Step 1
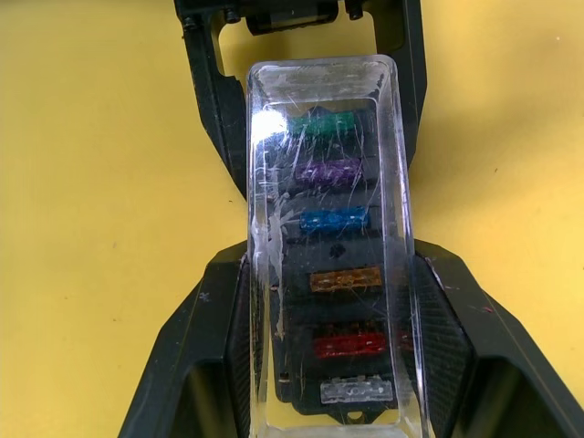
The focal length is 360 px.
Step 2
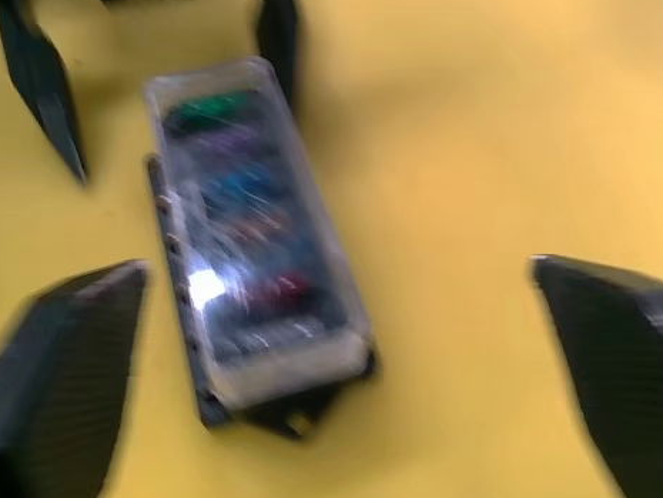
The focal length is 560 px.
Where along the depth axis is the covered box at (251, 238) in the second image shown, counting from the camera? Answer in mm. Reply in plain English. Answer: Depth: 141 millimetres.
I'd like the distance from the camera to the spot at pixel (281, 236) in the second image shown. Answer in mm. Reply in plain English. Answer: The depth is 142 millimetres.
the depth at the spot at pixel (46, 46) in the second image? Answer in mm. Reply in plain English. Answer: Depth: 172 millimetres.
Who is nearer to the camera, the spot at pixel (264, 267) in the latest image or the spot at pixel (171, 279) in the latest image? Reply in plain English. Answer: The spot at pixel (264, 267) in the latest image is nearer the lens.
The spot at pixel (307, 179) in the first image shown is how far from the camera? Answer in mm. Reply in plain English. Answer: Its depth is about 93 millimetres.
